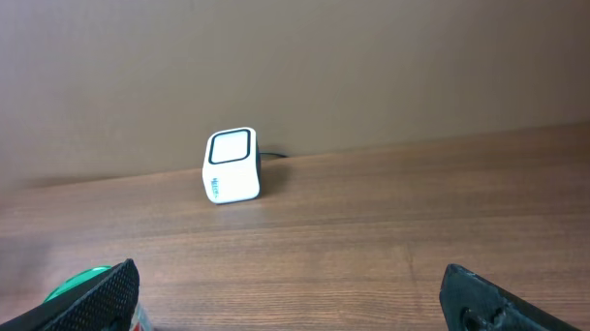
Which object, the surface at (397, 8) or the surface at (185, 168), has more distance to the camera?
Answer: surface at (185, 168)
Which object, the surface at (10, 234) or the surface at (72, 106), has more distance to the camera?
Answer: surface at (72, 106)
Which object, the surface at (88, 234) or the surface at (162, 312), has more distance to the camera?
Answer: surface at (88, 234)
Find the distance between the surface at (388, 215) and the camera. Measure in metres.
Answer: 0.419
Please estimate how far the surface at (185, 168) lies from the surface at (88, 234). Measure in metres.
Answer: 0.230
